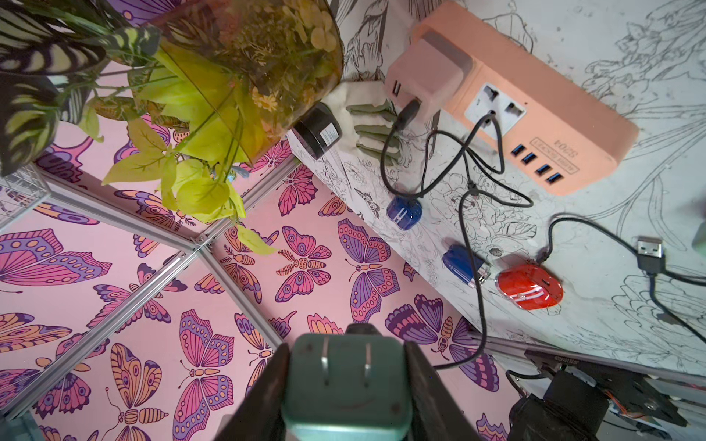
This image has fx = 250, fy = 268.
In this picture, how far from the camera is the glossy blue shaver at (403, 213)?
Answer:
0.413 m
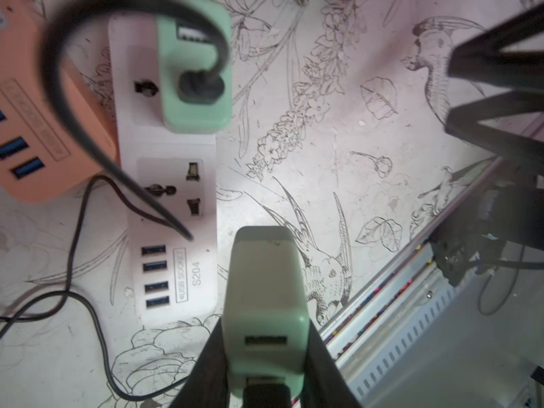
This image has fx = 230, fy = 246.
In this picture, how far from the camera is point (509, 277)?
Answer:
0.366 m
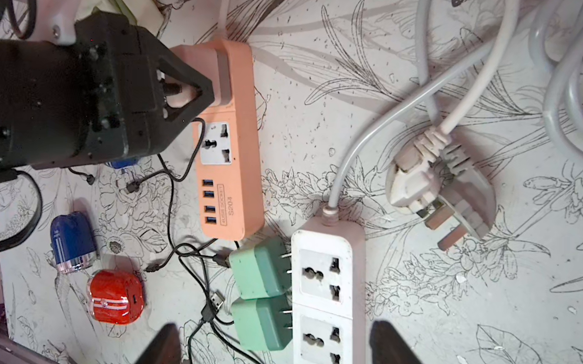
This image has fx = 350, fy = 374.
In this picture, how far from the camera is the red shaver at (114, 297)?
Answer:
0.404 m
